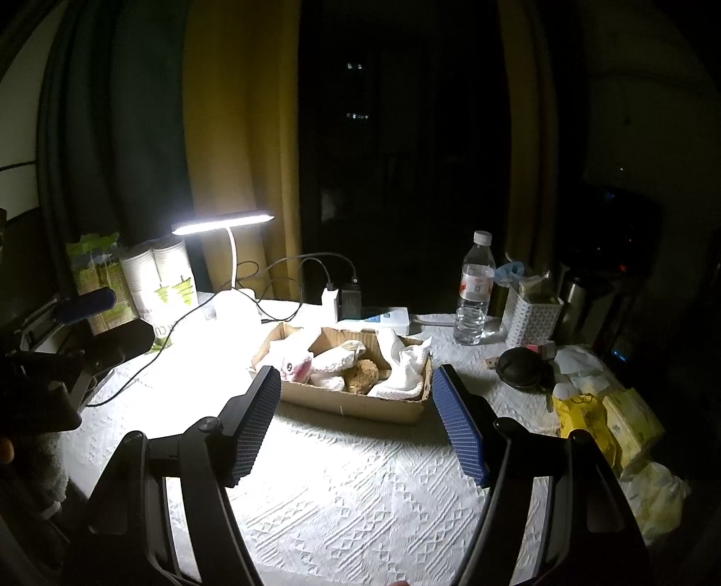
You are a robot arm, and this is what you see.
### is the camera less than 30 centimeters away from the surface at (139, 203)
no

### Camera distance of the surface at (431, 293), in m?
0.947

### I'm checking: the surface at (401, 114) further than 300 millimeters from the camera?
yes

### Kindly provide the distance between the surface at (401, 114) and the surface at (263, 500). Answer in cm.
95.6

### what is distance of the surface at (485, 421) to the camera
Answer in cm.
8.3

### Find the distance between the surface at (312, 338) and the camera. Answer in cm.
46.5

